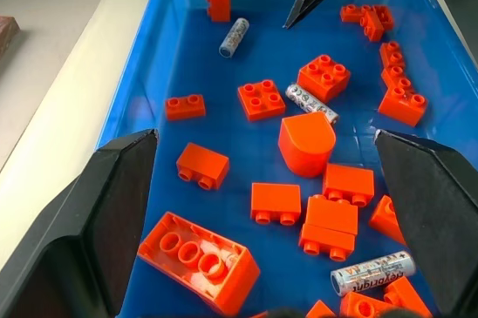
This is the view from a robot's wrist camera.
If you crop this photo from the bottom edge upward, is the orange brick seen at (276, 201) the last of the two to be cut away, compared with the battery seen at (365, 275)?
Yes

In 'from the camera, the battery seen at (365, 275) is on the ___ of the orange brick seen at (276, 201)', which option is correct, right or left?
Right

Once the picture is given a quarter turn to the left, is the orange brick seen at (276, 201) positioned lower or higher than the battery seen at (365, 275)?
Lower

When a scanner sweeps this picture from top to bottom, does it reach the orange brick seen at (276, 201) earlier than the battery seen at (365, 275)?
Yes

